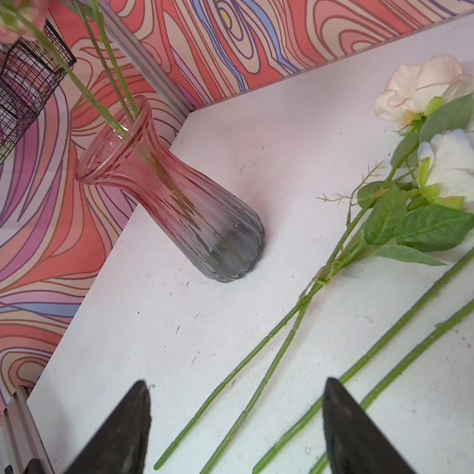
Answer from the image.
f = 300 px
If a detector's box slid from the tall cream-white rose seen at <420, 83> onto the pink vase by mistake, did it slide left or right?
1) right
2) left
2
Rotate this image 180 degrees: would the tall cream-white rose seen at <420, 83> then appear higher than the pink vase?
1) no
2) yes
1
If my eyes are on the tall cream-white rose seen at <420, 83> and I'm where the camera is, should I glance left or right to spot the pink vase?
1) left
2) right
1
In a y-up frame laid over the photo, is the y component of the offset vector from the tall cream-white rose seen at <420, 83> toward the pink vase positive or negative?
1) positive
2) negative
2
